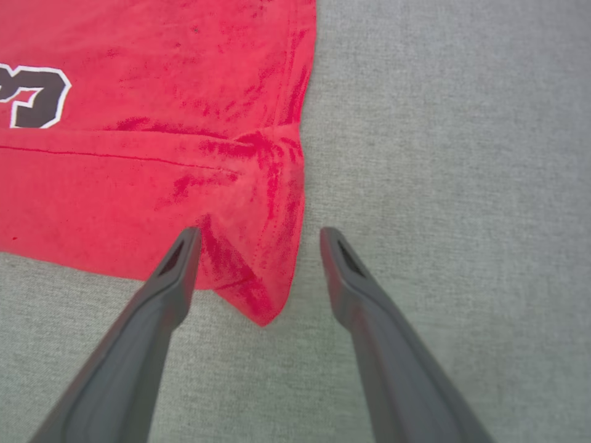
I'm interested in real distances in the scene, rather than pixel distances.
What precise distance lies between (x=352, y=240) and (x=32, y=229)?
0.16 meters

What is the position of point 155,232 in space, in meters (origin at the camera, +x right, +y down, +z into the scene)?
(-0.067, 0.005, 0.138)

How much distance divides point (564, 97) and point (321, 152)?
15.3cm

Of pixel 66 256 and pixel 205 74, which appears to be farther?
pixel 205 74

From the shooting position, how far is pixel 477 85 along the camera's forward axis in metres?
0.19

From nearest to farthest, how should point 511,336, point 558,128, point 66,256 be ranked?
point 66,256, point 511,336, point 558,128

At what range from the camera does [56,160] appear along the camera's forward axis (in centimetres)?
14.3

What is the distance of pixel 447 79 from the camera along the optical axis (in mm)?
186

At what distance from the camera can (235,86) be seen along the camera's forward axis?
0.17 meters

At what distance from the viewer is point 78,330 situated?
0.14 metres

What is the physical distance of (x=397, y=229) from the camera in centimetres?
16.0

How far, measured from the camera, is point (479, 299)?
157 mm

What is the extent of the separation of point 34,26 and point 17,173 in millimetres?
115

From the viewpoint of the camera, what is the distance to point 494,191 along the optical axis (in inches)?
6.68

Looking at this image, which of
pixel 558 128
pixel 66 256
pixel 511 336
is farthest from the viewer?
pixel 558 128

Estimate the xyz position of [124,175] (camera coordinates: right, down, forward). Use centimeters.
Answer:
(-8.6, -2.3, 14.1)

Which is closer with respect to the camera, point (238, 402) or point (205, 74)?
point (238, 402)

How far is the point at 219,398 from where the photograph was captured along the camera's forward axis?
5.45 inches

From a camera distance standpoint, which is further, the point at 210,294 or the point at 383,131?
the point at 383,131

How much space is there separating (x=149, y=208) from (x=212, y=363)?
8.1cm

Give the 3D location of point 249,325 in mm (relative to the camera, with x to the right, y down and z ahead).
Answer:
(-22, 50, 144)

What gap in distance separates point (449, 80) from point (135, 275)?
205mm

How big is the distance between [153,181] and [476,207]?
0.543 feet
